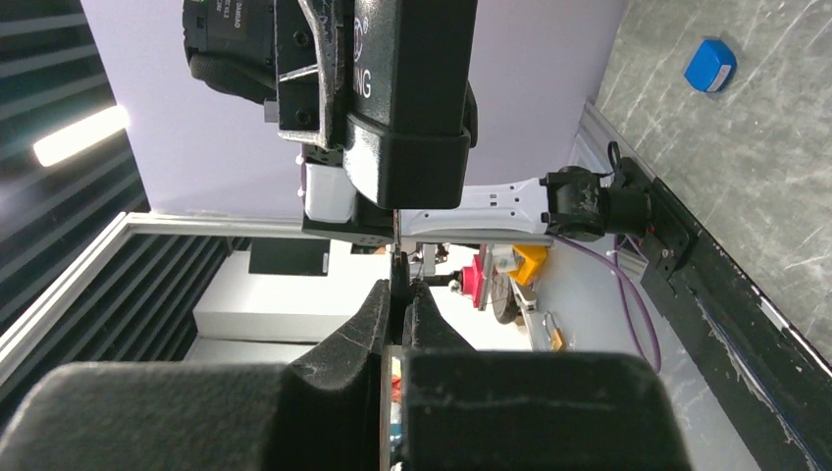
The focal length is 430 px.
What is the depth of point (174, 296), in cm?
334.9
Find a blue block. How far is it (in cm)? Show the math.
Location: (708, 73)
Endpoints: (693, 55), (730, 78)
Span in pixels = √((730 − 693)² + (78 − 55)²) = 44 px
Real span ≈ 4.5 cm
Distance from the camera = focal length × real span / span in pixels = 430 × 4.5 / 44 = 44.0 cm
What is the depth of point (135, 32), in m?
0.692
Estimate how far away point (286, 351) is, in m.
3.560
